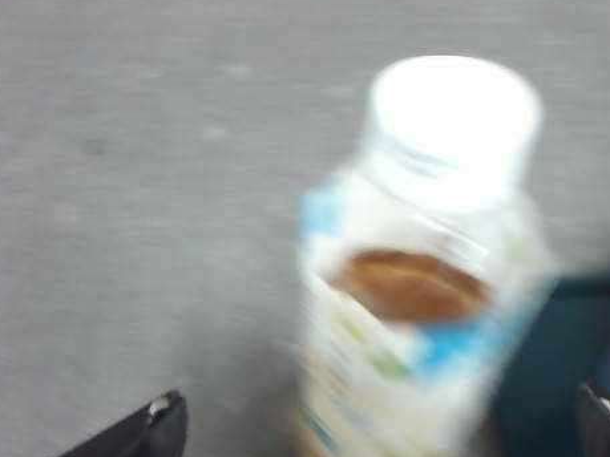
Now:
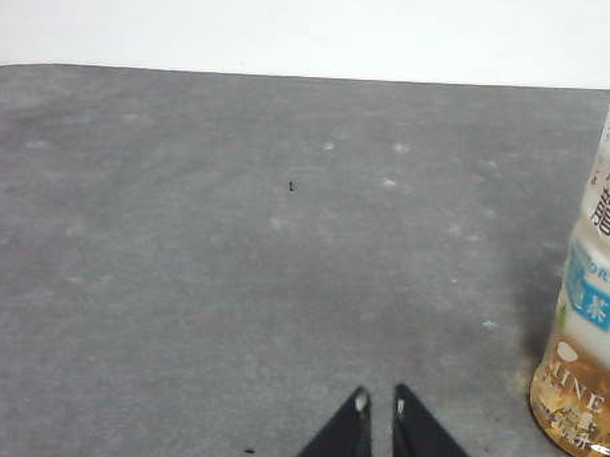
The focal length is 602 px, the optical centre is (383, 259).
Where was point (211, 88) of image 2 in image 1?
out of view
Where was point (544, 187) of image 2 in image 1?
hidden
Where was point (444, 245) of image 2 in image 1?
[262, 230]
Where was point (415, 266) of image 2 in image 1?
[224, 266]
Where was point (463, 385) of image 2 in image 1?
[245, 434]
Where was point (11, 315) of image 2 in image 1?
out of view
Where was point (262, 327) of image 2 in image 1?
[38, 372]
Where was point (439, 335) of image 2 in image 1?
[232, 366]
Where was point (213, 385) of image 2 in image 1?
out of view
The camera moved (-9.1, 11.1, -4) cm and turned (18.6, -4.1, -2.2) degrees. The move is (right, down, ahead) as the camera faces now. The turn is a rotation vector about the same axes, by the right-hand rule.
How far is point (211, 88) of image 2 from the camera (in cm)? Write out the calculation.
In image 1: out of view, so can't triangulate
Depth by eye ~ 64.7 cm
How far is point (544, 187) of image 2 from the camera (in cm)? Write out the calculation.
In image 1: hidden, so can't triangulate
Depth by eye ~ 49.3 cm
